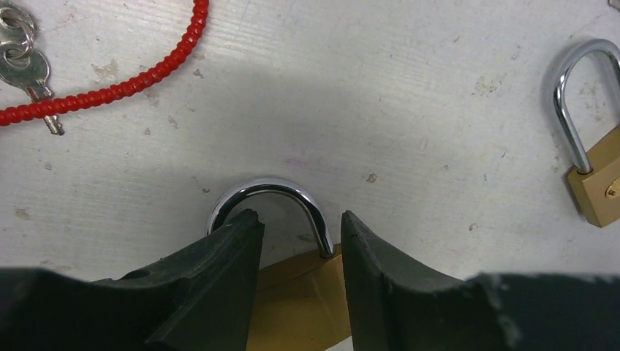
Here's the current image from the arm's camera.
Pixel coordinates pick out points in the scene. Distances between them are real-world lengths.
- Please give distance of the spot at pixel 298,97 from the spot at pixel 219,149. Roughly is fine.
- ~4 centimetres.
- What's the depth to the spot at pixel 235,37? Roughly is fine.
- ~13 centimetres.
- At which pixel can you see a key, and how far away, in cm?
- 25,69, 11 centimetres
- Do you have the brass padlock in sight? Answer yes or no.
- Yes.
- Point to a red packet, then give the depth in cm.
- I can't tell, because I don't see any red packet.
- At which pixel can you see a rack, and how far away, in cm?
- This photo doesn't show any rack.
